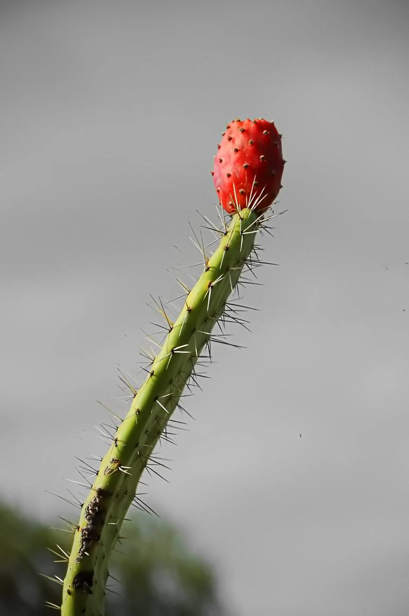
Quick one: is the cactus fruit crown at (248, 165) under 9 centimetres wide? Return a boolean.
True
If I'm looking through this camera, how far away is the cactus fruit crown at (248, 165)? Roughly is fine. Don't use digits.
Sixty-nine centimetres.
